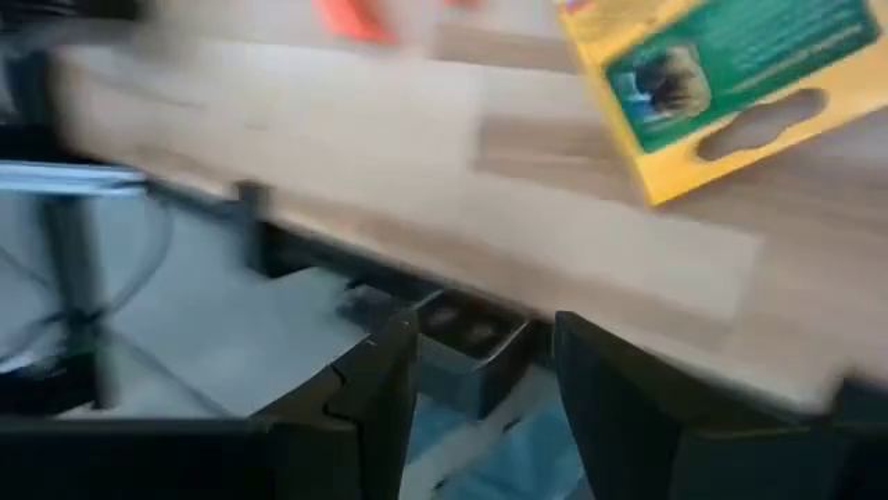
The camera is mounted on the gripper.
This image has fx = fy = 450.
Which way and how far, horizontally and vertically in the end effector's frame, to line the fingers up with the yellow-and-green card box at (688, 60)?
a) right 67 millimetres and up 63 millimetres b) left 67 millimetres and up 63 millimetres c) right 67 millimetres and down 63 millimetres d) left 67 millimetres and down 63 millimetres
a) right 67 millimetres and up 63 millimetres

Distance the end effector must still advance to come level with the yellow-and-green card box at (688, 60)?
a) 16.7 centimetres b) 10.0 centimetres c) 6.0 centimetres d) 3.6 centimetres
c) 6.0 centimetres

